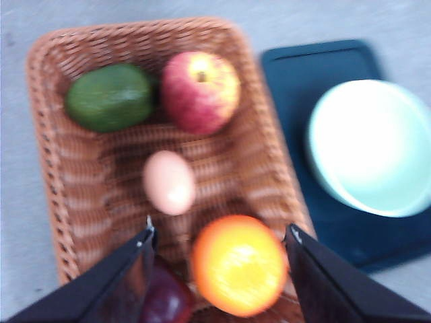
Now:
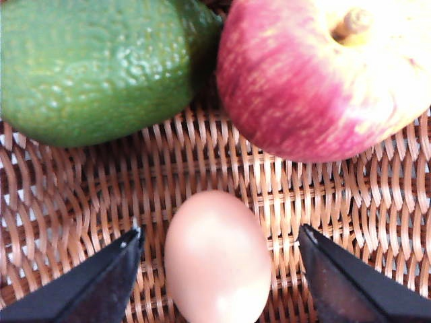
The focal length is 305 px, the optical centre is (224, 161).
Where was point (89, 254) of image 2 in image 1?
[104, 194]
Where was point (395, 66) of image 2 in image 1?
[214, 87]
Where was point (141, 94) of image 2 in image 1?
[134, 107]
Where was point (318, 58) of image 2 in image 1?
[191, 85]
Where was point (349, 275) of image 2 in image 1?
on the gripper
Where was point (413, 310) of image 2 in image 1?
on the gripper
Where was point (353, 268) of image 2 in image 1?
on the gripper
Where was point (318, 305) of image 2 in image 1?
on the gripper
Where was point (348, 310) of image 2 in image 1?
on the gripper
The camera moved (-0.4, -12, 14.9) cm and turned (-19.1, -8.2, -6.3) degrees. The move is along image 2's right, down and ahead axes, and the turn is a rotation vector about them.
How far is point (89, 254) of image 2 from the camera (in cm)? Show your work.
Match in image 1: (104, 194)
Lens distortion: small
Without the rotation = (104, 194) rotated by (19.1, 8.2, 6.3) degrees = (153, 81)
Shift in y = 81 - 254 = -173 px
Pixels from centre = 81 - 161 = -80 px
Depth = (focal length * move down - pixels from centre * move ahead) / shift = (305 * (-12) - (-80) * 14.9) / (-173) = (-3660 - (-1192)) / (-173) = -2468 / (-173) = 14.3 cm
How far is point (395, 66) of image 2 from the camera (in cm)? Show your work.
Match in image 1: (214, 87)
Lens distortion: small
Without the rotation = (214, 87) rotated by (19.1, 8.2, 6.3) degrees = (276, -34)
Shift in x = 276 - 395 = -119 px
Pixels from centre = 276 - 224 = 52 px
Depth = (focal length * move right - pixels from centre * move ahead) / shift = (305 * (-0.4) - 52 * 14.9) / (-119) = (-122 - 774.8) / (-119) = -896.8 / (-119) = 7.5 cm
